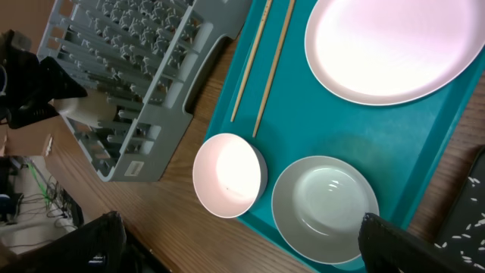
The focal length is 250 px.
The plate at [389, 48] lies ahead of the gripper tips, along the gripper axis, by 24.4 cm.
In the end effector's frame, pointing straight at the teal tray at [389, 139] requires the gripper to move down.
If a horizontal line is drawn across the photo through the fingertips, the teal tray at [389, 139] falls above it.
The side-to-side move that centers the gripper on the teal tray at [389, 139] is 17.6 cm to the right.
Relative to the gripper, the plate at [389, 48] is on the right.
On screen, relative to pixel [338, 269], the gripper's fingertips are higher.
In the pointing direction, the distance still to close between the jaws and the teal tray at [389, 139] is 19.1 cm.
